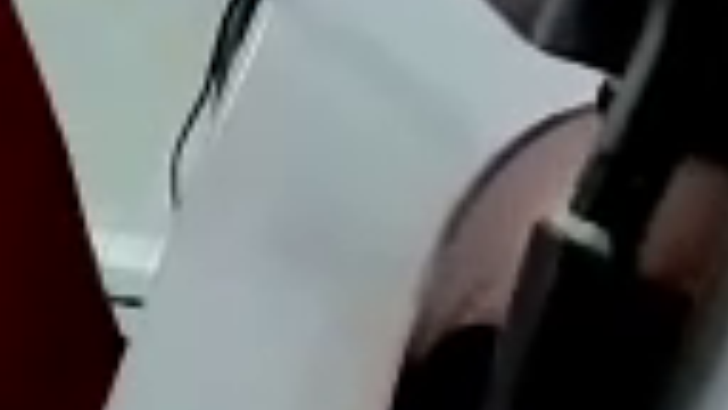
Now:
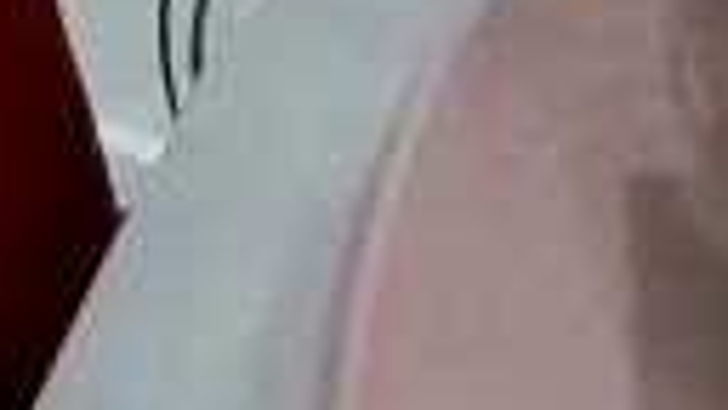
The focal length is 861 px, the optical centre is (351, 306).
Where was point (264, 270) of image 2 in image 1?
[252, 394]
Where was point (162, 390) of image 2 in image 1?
out of view
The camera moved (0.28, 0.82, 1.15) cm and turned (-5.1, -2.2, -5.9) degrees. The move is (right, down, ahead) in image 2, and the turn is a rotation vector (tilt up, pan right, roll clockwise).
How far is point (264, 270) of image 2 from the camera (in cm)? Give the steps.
Same point in image 1: (252, 394)
Lens distortion: small
Without the rotation = (252, 394) rotated by (5.1, 2.2, 5.9) degrees = (281, 308)
Parallax in y = 308 - 270 = 38 px
Pixels from centre = 308 - 306 = 2 px
Depth = (focal length · move down - pixels from centre · move ahead) / parallax = (861 · 0.82 - 2 · 1.15) / 38 = (706.02 - 2.3) / 38 = 703.72 / 38 = 18.5 cm
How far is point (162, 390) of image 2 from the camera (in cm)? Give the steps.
Same point in image 1: out of view, so can't triangulate
Estimated depth ≈ 17.3 cm
